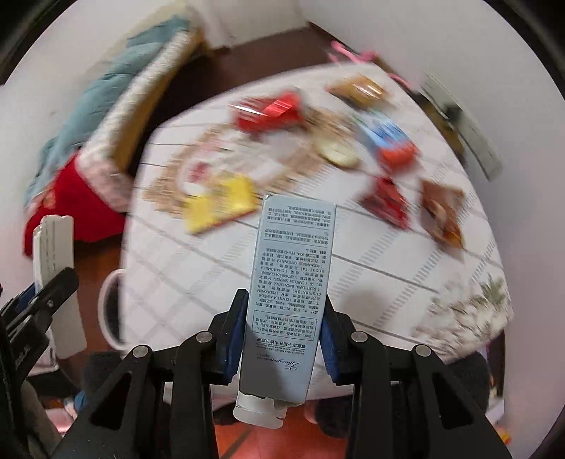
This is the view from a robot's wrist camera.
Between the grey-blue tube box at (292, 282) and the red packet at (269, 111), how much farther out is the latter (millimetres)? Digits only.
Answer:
170
